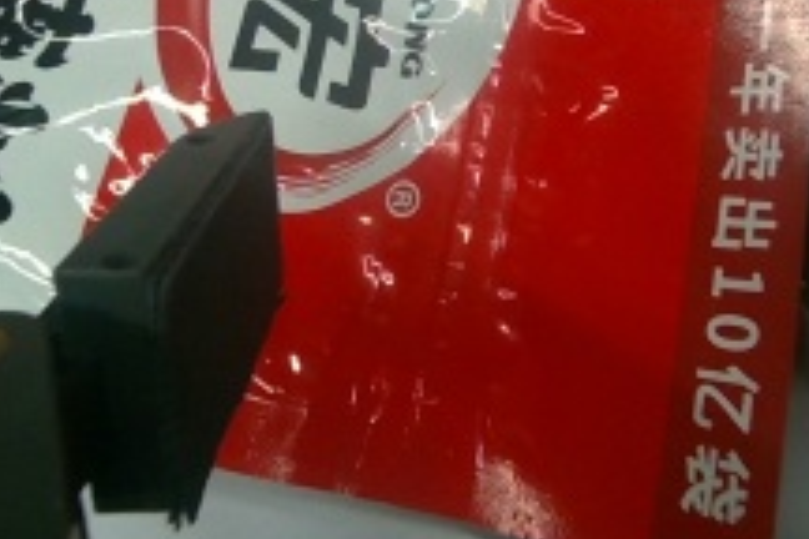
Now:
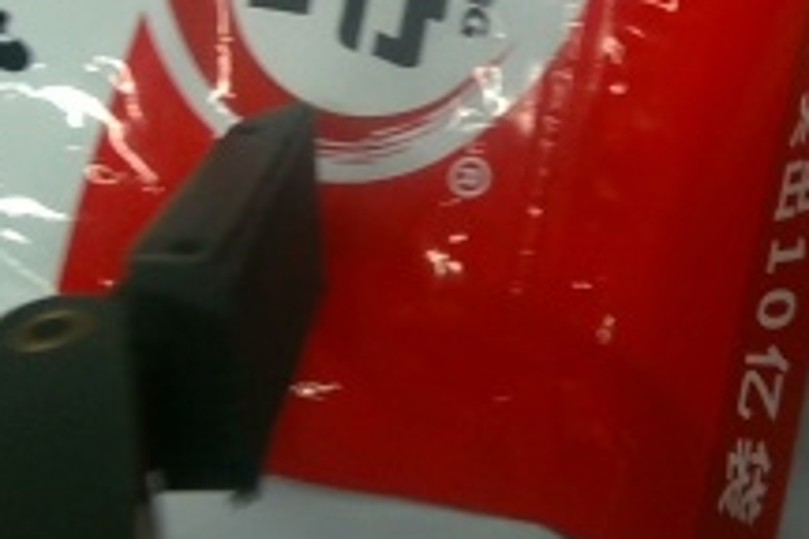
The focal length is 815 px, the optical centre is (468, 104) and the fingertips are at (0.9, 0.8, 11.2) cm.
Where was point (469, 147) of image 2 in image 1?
[403, 172]
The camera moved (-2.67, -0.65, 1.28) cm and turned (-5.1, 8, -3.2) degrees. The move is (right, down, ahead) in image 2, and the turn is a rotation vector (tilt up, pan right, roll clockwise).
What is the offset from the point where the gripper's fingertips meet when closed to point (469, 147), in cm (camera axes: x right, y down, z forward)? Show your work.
Same point in image 1: (403, 172)
Lens distortion: small
With the camera's turn undone = (403, 172) rotated by (5.1, -8, 3.2) degrees = (285, 93)
Shift in x = 285 - 469 = -184 px
Pixels from centre = 285 - 468 = -183 px
Depth = (focal length * move right - pixels from centre * move ahead) / shift = (815 * (-2.67) - (-183) * 1.28) / (-184) = (-2176.05 - (-234.24)) / (-184) = -1941.81 / (-184) = 10.6 cm
Right of the camera = (x - centre x) * depth / focal length = (469 - 468) * 10.6 / 815 = 0.0 cm
Down from the camera = (y - centre y) * depth / focal length = (147 - 104) * 10.6 / 815 = 0.6 cm
From the fingertips = (right, down, depth) - fingertips = (0.0, 0.6, 10.6) - (0.9, 0.8, 11.2) = (-0.9, -0.2, -0.6) cm
Would closing now pinch that exact spot? yes
